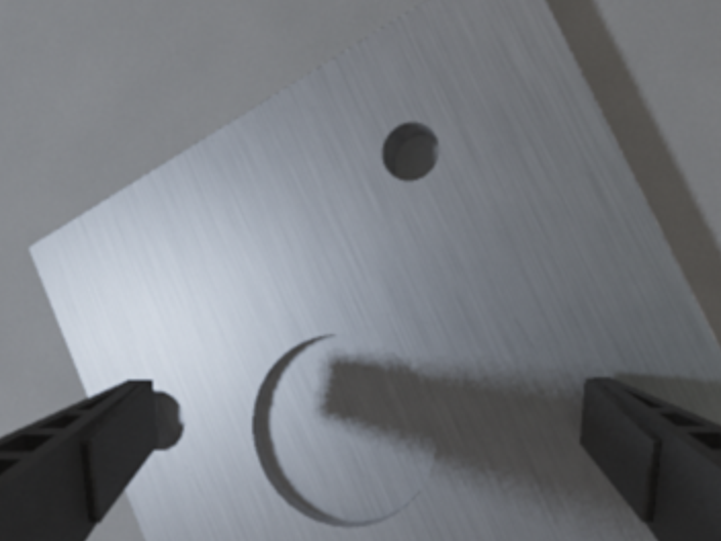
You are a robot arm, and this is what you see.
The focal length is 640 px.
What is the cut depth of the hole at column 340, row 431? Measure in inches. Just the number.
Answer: 0.2
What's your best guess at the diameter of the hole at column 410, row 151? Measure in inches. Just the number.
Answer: 0.6
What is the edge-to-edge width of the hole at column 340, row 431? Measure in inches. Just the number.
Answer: 2.1
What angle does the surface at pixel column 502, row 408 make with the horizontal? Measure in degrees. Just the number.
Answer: 0
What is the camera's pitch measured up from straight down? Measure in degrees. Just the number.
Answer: 17
